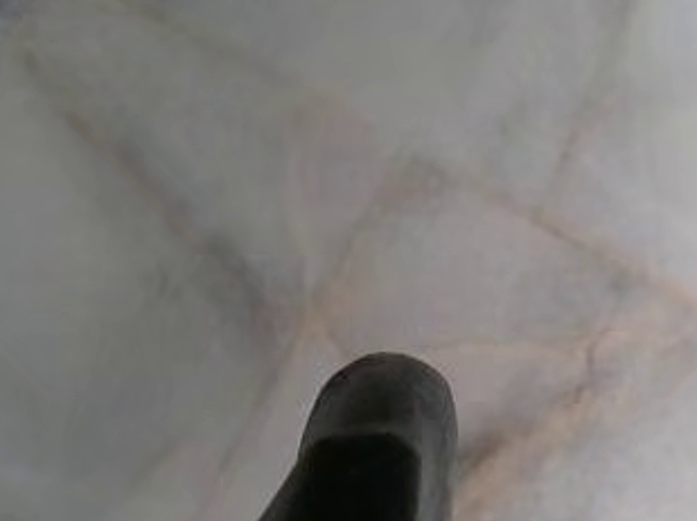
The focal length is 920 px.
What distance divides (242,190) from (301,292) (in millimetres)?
87

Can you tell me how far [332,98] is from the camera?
2.294 ft

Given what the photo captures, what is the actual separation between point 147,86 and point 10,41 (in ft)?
0.358

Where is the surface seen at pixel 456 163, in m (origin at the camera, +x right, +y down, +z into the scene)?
(0.080, -0.070, 0.676)

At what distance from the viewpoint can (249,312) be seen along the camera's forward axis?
2.202ft

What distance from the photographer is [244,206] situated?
2.262 feet

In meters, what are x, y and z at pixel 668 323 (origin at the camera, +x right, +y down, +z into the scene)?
(0.227, 0.044, 0.628)

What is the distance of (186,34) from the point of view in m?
0.725

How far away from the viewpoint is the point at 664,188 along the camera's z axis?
0.650m

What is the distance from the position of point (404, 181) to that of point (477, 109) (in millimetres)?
76

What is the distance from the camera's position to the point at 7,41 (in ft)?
2.437

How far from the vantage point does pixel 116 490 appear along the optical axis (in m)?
0.656

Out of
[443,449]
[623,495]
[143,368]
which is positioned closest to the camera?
[443,449]

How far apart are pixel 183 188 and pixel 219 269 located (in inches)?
2.61

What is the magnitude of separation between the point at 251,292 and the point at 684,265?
1.023 ft

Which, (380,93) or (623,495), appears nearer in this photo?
(623,495)

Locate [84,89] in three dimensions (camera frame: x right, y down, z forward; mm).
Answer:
(-190, -124, 726)

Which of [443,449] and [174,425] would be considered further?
[174,425]

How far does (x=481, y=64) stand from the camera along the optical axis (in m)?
0.690

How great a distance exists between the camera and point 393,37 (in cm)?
70.4

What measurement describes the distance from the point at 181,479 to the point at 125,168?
0.754 feet

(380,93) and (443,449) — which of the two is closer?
(443,449)

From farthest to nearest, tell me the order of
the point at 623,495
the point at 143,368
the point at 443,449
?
the point at 143,368
the point at 623,495
the point at 443,449
